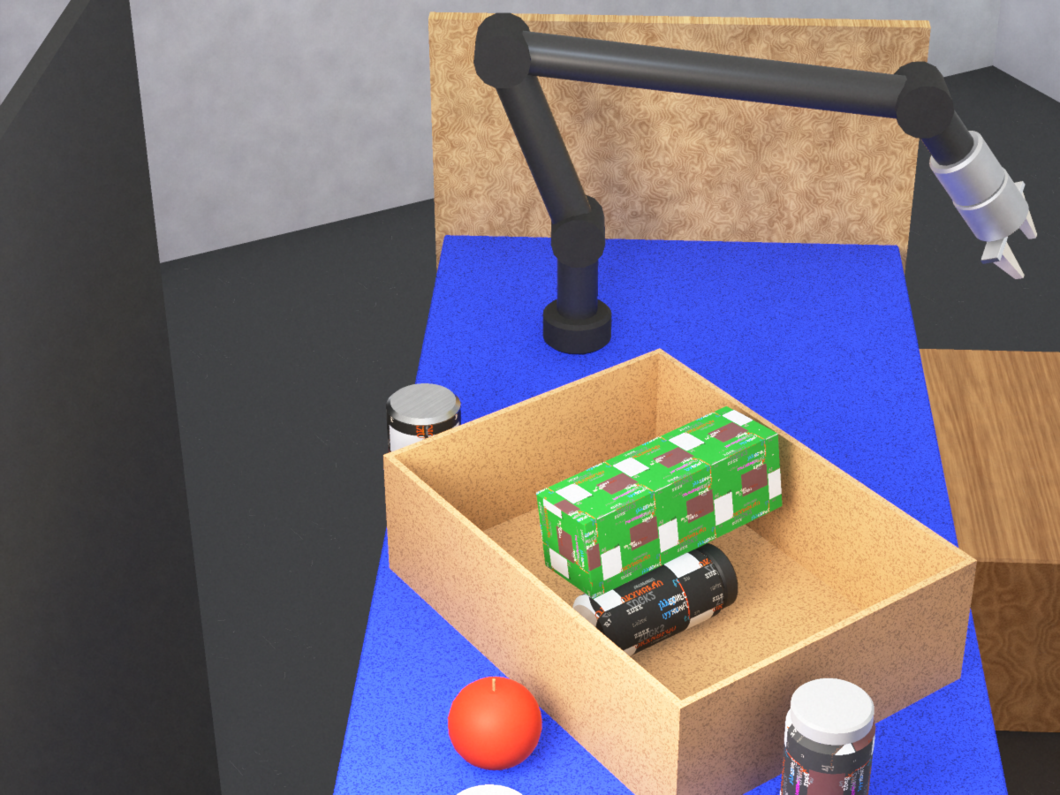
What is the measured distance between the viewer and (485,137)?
226.2cm

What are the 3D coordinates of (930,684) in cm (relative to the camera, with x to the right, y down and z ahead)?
(32.3, 23.1, 164.8)

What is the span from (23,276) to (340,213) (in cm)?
254.7

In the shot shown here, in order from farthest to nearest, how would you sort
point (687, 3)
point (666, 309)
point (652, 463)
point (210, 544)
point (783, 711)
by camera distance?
point (687, 3), point (210, 544), point (666, 309), point (652, 463), point (783, 711)

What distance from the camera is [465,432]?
69.86 inches

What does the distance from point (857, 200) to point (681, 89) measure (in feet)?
1.319

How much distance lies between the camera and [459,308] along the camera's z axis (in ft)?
7.177

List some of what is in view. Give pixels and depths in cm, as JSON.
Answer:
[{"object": "jar", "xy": [829, 740], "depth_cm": 145.5}]

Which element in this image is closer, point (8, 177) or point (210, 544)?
point (8, 177)

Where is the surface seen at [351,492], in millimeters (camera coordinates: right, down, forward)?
(-310, 165, 3541)

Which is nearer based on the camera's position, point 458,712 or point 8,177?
point 458,712

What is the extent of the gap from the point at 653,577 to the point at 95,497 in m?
0.719

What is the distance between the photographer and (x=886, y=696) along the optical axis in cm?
161.7

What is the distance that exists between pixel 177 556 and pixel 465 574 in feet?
3.072

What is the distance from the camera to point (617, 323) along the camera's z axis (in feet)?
7.084

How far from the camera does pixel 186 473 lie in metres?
3.594

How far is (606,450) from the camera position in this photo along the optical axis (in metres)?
1.893

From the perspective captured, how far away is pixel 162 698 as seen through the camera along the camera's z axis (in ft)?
8.089
